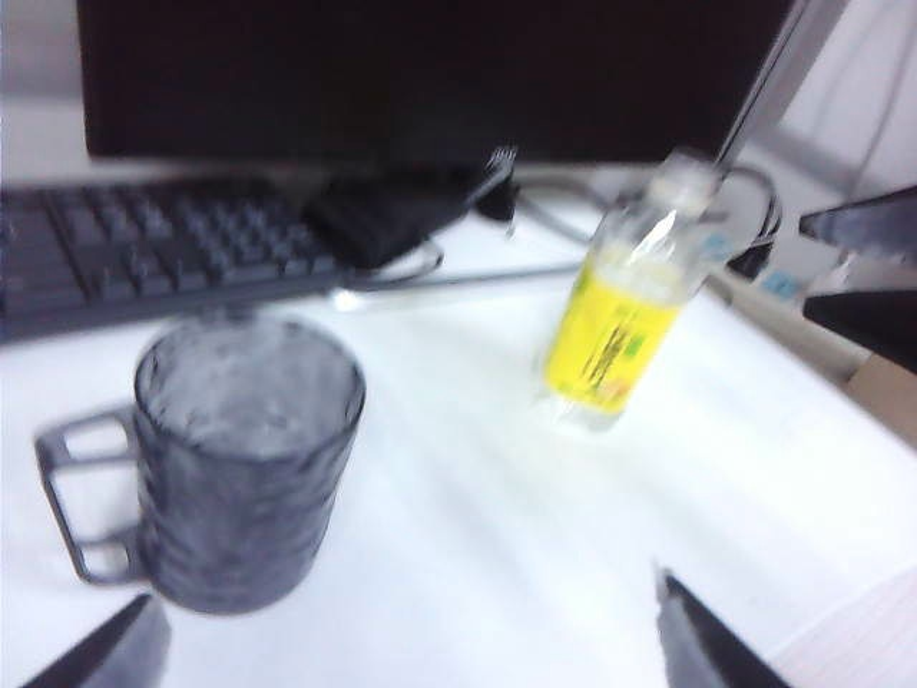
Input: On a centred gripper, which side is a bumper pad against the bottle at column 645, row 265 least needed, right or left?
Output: Left
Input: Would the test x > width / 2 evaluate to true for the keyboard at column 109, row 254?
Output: No
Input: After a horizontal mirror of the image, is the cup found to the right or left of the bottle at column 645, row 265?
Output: Right
